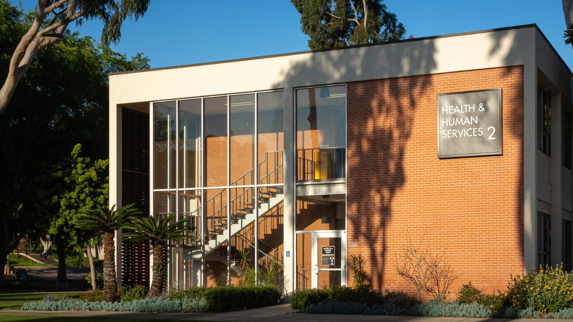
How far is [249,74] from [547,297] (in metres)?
11.2

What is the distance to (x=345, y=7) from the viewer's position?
44.5 m

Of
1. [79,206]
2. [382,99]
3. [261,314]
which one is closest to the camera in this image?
[261,314]

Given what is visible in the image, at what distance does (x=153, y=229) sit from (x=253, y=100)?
5.27 metres

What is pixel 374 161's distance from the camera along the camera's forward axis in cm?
2091

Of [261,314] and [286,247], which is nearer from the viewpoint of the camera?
[261,314]

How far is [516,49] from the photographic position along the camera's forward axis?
1914cm

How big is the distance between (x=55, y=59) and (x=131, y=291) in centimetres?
2146

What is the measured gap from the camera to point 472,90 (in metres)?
19.7

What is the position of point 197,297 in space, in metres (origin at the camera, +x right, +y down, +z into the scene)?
(-2.40, 3.68, 19.94)

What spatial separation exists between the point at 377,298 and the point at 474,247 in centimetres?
295

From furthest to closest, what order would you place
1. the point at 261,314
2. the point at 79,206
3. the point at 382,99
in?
the point at 79,206
the point at 382,99
the point at 261,314

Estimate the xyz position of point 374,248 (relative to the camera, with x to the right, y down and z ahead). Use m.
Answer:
(2.49, 2.48, 20.67)

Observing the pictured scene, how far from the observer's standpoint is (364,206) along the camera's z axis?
68.7 ft

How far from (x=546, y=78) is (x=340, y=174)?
6.42m

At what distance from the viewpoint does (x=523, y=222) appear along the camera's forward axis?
1870cm

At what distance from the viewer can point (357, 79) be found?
21415 millimetres

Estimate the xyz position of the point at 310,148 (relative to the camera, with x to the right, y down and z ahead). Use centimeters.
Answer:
(72, -37, 2216)

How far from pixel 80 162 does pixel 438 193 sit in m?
21.6

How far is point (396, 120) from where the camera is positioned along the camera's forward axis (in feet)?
68.1

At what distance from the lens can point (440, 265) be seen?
64.0ft

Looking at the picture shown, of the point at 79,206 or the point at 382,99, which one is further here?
the point at 79,206
